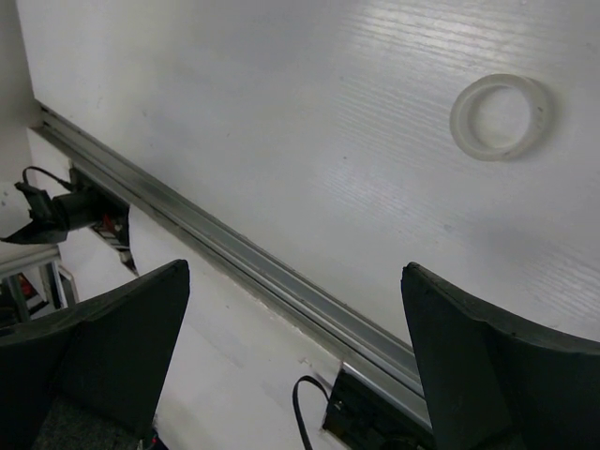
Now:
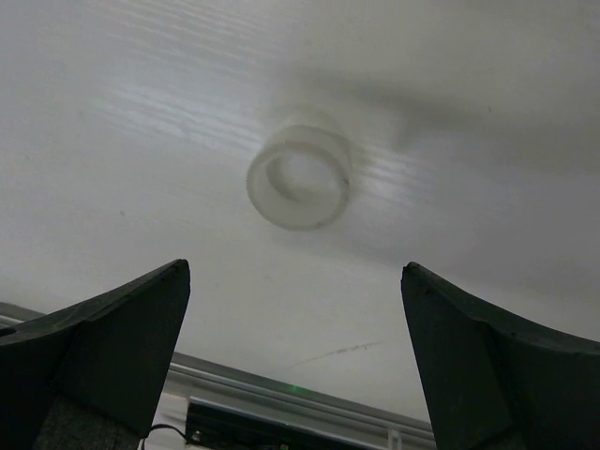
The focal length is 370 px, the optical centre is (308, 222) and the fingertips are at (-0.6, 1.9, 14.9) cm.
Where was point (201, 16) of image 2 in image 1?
out of view
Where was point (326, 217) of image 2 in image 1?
[516, 142]
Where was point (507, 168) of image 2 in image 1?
out of view
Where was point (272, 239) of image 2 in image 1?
[458, 169]
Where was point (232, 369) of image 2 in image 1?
[389, 345]
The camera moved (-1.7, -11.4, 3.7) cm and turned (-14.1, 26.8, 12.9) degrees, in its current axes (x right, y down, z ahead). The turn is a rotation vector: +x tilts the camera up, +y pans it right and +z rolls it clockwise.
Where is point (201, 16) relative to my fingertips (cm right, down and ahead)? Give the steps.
In image 1: out of view, so can't triangulate
Depth ~ 15.4 cm
Right of the camera = (x - centre x) * depth / focal length = (201 - 308) * 15.4 / 370 = -4.5 cm
Down from the camera = (y - centre y) * depth / focal length = (16 - 222) * 15.4 / 370 = -8.6 cm
Offset = (right, down, depth) - fingertips = (-4.5, -8.6, 15.4) - (-0.6, 1.9, 14.9) = (-3.9, -10.5, 0.5) cm
Between the fingers? no
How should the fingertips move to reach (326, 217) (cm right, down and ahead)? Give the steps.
In image 1: (516, 142)
Lens distortion: small
Without the rotation = (516, 142) rotated by (14.1, -26.8, -12.9) degrees = (303, 30)
Parallax in y = 30 - 217 = -187 px
Pixels from centre = 30 - 222 = -192 px
Depth = (focal length * move down - pixels from centre * move ahead) / parallax = (370 * (-11.4) - (-192) * 3.7) / (-187) = (-4218 - (-710.4)) / (-187) = -3507.6 / (-187) = 18.8 cm
Right of the camera = (x - centre x) * depth / focal length = (326 - 308) * 18.8 / 370 = 0.9 cm
Down from the camera = (y - centre y) * depth / focal length = (217 - 222) * 18.8 / 370 = -0.3 cm
Offset = (right, down, depth) - fingertips = (0.9, -0.3, 18.8) - (-0.6, 1.9, 14.9) = (1.5, -2.2, 3.9) cm
Between the fingers? no
